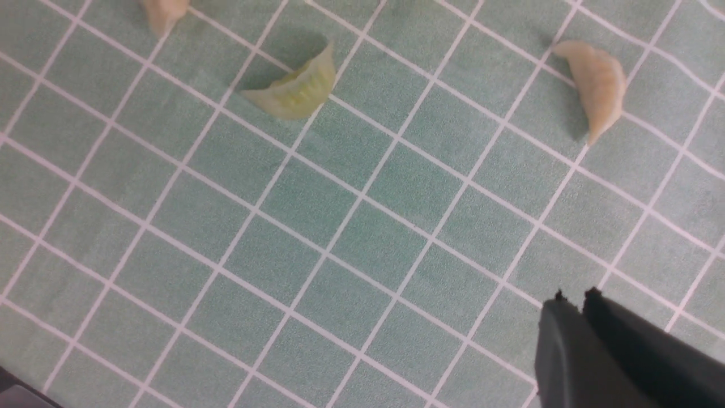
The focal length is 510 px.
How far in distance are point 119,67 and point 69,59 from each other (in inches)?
1.13

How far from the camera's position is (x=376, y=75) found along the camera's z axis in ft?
0.970

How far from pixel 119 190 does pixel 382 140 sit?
0.152m

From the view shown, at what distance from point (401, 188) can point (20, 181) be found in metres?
0.218

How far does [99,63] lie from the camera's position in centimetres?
29.5

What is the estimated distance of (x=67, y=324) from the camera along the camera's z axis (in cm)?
29.4

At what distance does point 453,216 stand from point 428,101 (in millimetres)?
68

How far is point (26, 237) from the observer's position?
0.964 ft

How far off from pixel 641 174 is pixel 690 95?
0.054m

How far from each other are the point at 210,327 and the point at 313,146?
11.9cm

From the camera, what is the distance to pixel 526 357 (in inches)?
11.60

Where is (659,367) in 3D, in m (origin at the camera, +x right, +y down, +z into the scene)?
(0.046, 0.025, 0.084)

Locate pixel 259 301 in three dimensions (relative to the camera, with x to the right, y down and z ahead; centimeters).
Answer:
(-6.5, 5.0, 29.4)

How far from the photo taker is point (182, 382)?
293mm

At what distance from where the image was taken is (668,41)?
29.6 cm

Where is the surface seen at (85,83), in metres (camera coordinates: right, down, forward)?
(-0.164, -0.074, 0.295)

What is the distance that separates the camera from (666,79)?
29.6 centimetres

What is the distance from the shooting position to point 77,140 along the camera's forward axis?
295 mm
